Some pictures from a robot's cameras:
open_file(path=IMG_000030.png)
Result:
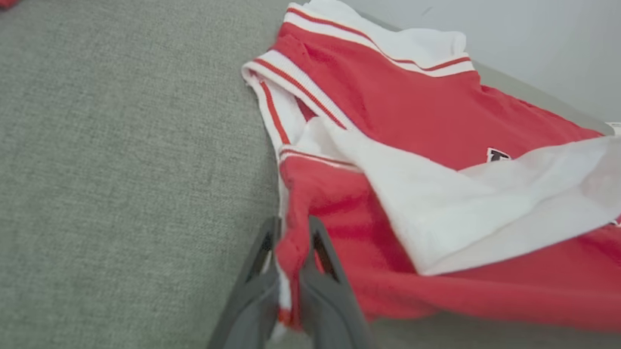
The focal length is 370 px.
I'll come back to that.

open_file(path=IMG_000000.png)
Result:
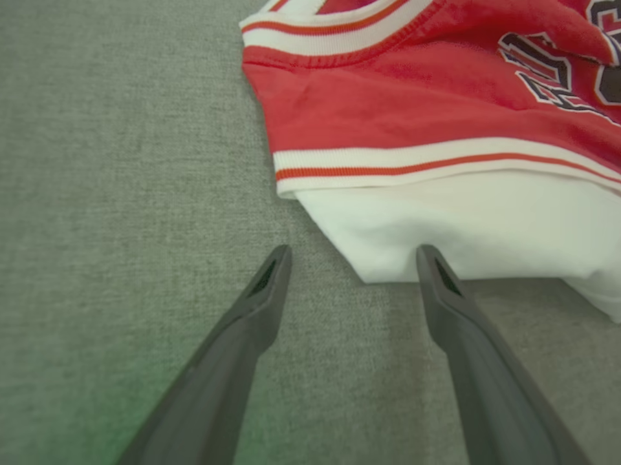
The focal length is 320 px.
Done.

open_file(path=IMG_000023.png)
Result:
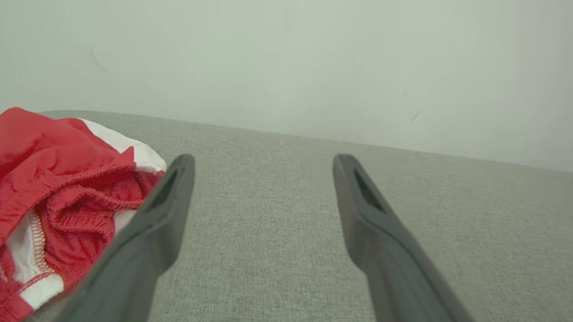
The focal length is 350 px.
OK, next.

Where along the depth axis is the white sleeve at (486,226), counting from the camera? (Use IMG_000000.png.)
~9.8cm.
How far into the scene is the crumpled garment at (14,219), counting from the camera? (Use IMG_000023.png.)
~18.2cm.
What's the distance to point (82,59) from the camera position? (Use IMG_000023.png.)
~53.3cm.
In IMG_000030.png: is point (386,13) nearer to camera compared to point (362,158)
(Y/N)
N.
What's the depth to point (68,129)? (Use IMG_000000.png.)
~10.3cm.
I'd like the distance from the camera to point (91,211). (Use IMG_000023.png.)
~21.8cm.
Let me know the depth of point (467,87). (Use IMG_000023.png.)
~62.5cm.
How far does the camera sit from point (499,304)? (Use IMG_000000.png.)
~10.2cm.
